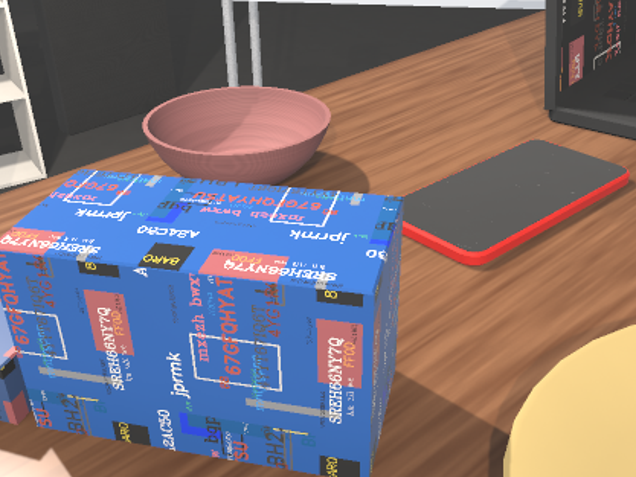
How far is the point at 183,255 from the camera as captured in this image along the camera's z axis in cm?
24.2

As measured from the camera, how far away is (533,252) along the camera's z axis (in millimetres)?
396

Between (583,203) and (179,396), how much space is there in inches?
10.63

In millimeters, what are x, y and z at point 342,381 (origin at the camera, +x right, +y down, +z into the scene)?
(8, 46, 241)

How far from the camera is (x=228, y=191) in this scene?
0.281 m

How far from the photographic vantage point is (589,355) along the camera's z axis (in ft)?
0.945

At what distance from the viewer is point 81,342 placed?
259mm

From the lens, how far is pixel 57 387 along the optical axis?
0.898 feet

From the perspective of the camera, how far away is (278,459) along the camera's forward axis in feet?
0.872

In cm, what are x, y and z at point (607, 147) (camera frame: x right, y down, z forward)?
(19.2, -6.0, 51.1)

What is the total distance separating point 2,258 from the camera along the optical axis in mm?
248

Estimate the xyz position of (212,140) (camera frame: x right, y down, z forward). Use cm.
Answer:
(-7.0, -6.5, 50.6)

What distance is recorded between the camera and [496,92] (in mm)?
608
